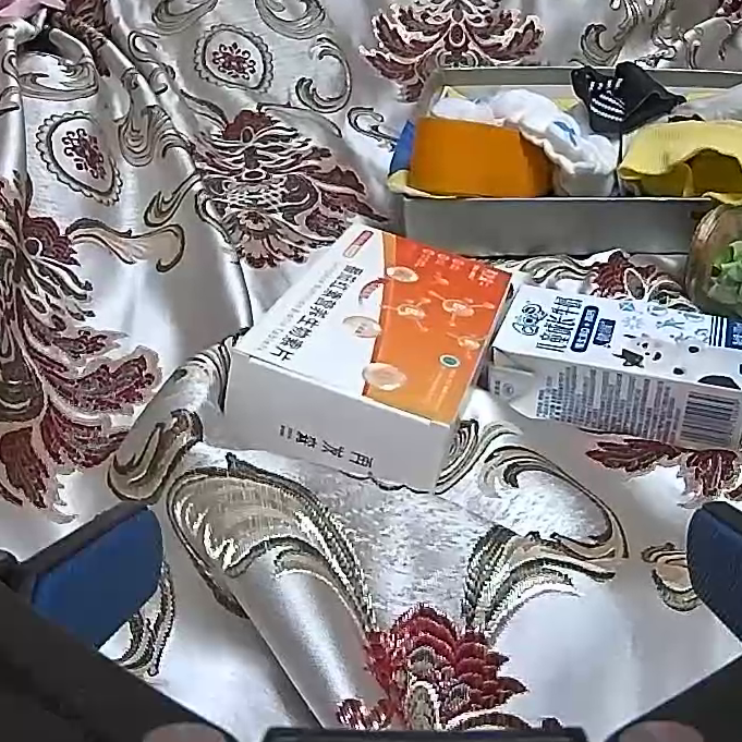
| milk carton position in the image | (623,369) |
| orange-white box (x, y) | (373,359) |
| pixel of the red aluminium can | Not in view |
| pixel of the grey tray | (591,222) |
